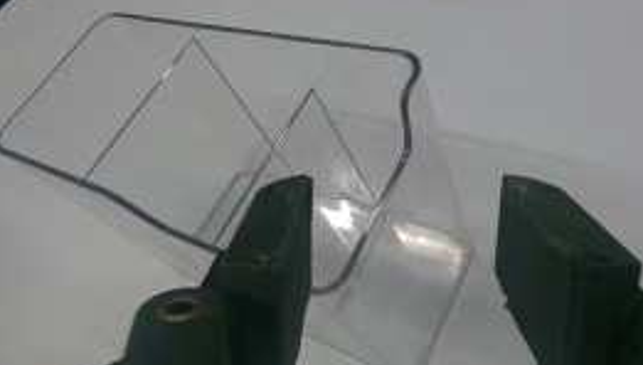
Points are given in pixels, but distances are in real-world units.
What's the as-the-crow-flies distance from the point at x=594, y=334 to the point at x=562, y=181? 5.9 inches
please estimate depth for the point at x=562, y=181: 8.0 inches
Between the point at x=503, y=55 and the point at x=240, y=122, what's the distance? 5.2 inches
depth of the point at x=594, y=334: 2.7 inches
